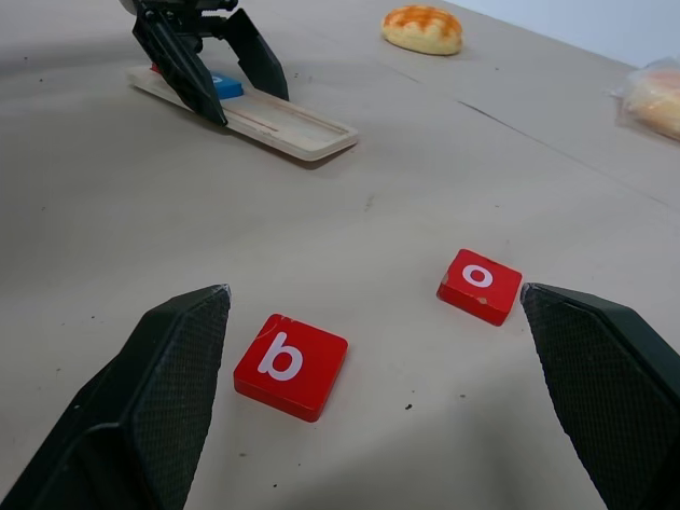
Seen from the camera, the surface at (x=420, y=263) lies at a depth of 19.5 cm.
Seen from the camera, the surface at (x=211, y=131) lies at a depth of 26.2 cm.
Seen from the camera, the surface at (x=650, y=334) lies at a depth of 6.9 cm.
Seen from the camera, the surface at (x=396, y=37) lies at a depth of 46.5 cm.
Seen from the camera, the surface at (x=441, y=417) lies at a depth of 13.6 cm.
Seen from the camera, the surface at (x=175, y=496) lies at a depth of 6.8 cm.
